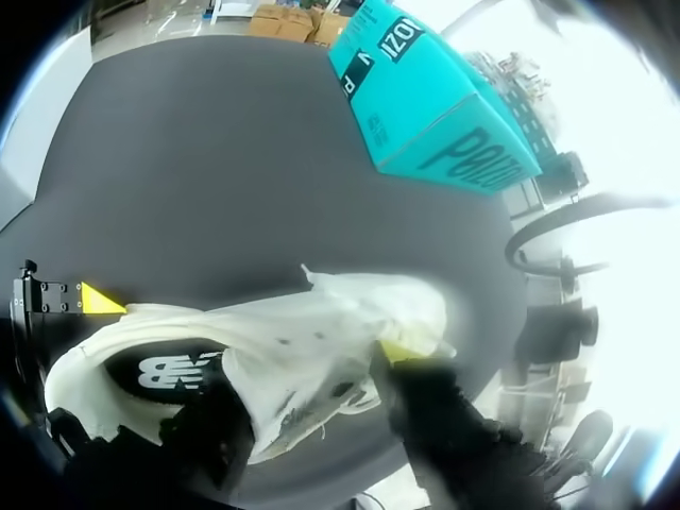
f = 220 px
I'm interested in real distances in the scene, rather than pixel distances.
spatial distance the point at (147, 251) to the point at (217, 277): 6.6 cm
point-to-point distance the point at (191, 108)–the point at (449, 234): 37.6 cm
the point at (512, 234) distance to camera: 46.8 cm
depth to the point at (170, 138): 15.4 cm
